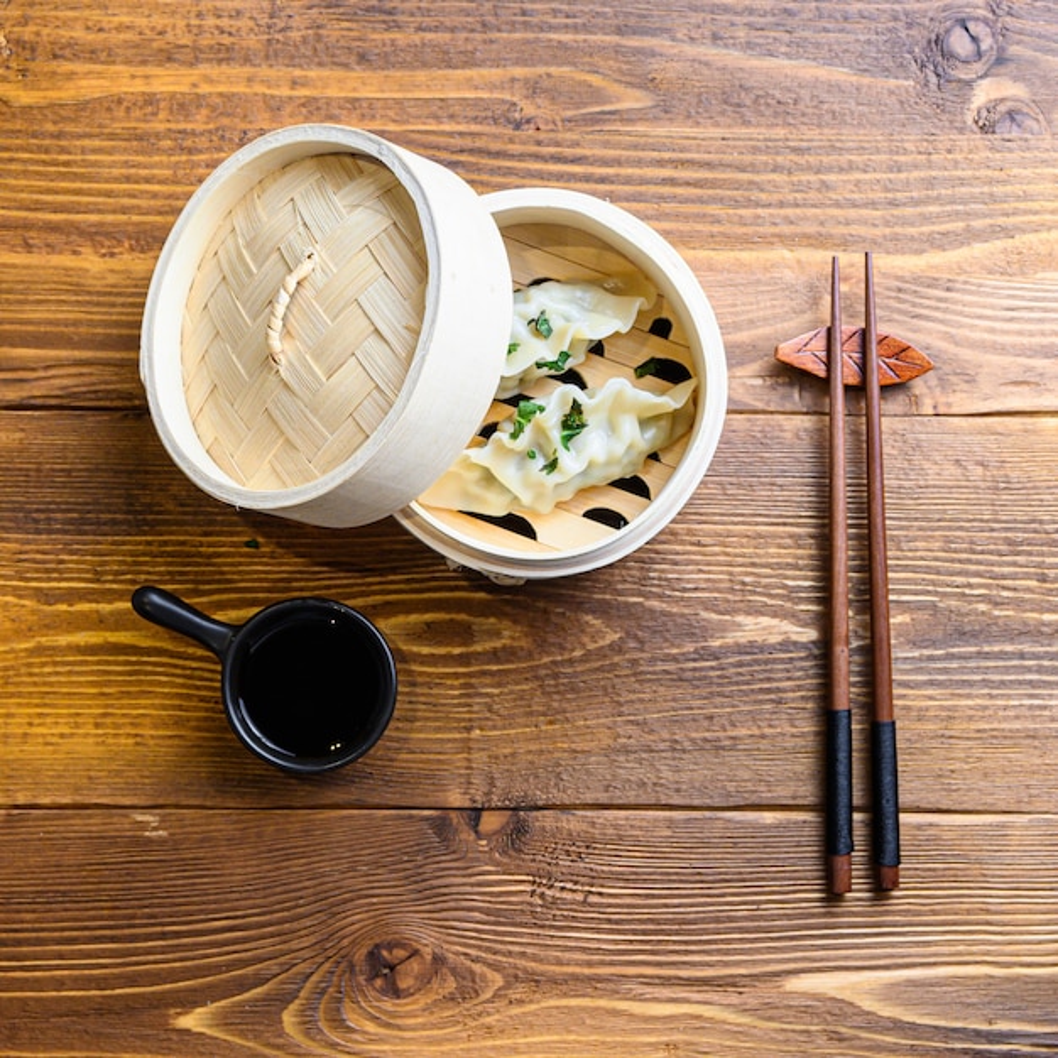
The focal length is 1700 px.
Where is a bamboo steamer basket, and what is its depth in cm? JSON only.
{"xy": [399, 343], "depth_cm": 55.3}
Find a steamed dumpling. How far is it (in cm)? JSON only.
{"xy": [563, 448], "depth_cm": 61.8}
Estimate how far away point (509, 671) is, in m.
0.64
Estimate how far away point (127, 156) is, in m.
0.66
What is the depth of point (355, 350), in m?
0.56
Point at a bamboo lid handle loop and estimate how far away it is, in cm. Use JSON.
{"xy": [286, 305], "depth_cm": 55.6}
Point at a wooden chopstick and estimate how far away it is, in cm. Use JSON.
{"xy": [837, 622], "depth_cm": 62.2}
